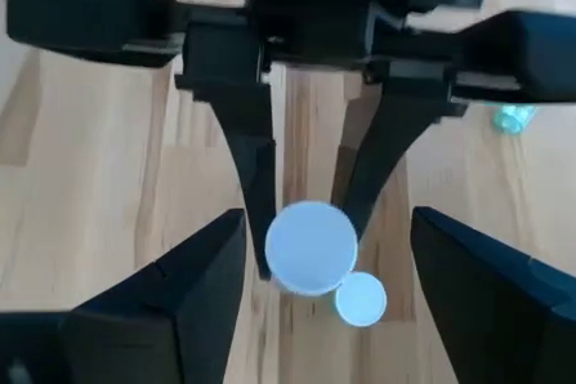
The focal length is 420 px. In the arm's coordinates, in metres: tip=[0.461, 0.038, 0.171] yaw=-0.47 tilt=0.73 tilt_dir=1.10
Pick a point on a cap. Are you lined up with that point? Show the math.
Cap: pixel (311, 249)
Going straight down, the gripper lands at: (333, 230)
Offset right in the image ≈ -0.007 m
Offset up in the image ≈ -0.005 m
Image right, in the arm's axes = (cos(yaw), sin(yaw)) = (cos(-0.47), sin(-0.47)) = (0.892, -0.453)
Image up, in the arm's axes = (-sin(yaw), cos(yaw)) = (0.453, 0.892)
Move = offset right × image right + offset up × image up = -0.007 × (0.892, -0.453) + (-0.005) × (0.453, 0.892) = (-0.009, -0.001) m
New position = tip + move = (0.461, 0.038) + (-0.009, -0.001) = (0.452, 0.037) m
Length of the move = √((-0.009)² + (-0.001)²) = 0.009 m
Lined up (within 0.02 m)? 0.009 < 0.02, so yes
